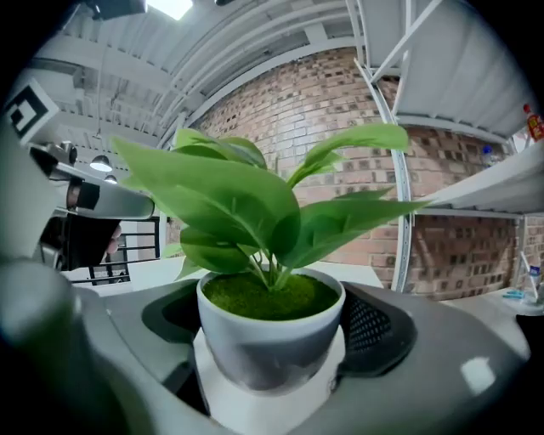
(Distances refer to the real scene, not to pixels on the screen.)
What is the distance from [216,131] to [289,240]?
144.7 centimetres

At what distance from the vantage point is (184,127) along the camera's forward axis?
161.8cm

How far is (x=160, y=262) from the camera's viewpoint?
1.432ft

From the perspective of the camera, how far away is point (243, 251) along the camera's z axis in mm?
79

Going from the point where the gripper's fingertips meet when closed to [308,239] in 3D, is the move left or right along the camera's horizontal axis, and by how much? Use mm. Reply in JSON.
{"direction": "right", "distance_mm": 27}

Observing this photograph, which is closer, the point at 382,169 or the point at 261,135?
the point at 382,169

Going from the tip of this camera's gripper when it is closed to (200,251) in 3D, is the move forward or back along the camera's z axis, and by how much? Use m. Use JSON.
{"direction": "back", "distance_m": 0.032}

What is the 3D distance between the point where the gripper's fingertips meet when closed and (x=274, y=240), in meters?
0.051

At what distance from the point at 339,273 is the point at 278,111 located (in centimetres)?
100.0

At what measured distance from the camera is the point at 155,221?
1.401 m

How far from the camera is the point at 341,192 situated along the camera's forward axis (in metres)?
0.540

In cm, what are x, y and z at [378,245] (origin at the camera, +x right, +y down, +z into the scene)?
(44.6, 11.7, 44.9)

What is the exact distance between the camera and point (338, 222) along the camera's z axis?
65mm

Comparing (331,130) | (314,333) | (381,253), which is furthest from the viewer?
(331,130)

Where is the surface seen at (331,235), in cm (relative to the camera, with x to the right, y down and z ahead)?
(3.3, 1.0, 6.8)

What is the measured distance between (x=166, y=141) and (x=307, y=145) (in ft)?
10.420

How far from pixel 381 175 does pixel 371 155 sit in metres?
0.107

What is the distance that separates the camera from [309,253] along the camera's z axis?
7.4 cm

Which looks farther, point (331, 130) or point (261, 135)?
point (261, 135)

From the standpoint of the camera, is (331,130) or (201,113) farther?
(201,113)

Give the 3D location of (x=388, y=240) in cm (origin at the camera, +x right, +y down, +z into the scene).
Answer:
(48.5, 9.4, 42.8)

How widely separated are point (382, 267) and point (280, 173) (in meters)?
0.680

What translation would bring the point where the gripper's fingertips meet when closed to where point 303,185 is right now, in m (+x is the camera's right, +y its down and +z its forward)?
(0.162, -0.215, 0.523)

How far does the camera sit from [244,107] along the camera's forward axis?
2.967 ft

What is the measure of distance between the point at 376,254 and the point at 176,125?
3055 millimetres

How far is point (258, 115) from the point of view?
2.670 feet

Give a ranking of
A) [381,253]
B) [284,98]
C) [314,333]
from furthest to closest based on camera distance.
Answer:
1. [284,98]
2. [381,253]
3. [314,333]
